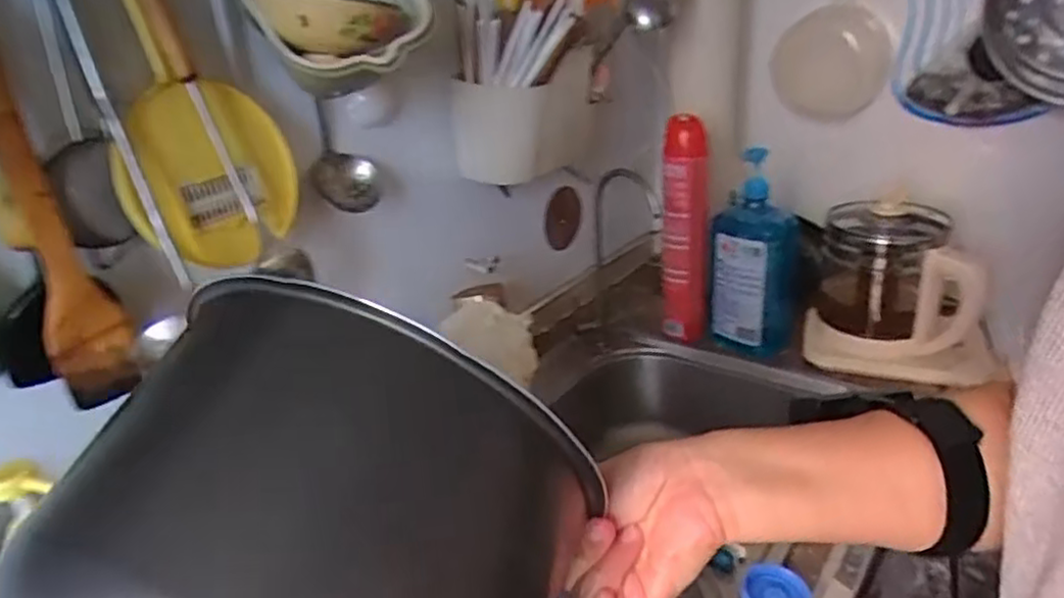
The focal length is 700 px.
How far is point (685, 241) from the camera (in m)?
0.980
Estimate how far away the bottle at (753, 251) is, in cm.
99.3
